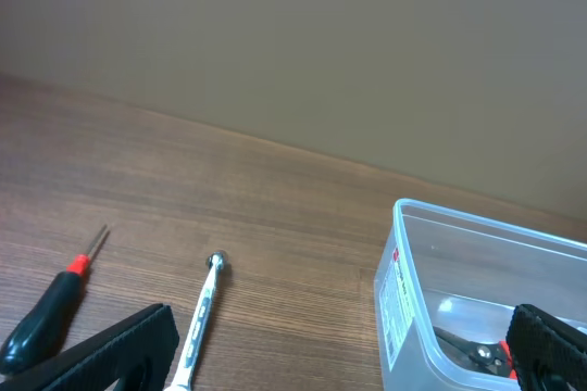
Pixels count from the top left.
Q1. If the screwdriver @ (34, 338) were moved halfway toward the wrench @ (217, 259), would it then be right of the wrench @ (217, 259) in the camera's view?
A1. No.

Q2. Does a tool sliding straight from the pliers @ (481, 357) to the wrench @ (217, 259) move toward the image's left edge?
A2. Yes.

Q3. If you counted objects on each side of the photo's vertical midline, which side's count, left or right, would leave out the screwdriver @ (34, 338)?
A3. Right.

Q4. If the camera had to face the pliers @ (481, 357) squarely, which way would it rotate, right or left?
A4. Right.

